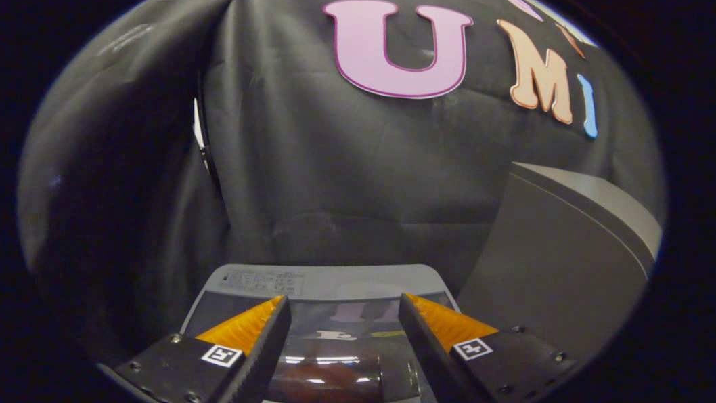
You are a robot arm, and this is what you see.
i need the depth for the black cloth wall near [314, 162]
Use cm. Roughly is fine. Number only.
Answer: 31
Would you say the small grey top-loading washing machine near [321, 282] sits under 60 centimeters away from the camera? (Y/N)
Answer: Y.
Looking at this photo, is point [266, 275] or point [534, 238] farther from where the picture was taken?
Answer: point [266, 275]
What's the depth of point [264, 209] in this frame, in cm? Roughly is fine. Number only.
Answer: 34
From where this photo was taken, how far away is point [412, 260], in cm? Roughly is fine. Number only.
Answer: 39
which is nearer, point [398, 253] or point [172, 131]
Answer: point [172, 131]
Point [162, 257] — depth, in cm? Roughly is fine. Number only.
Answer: 24
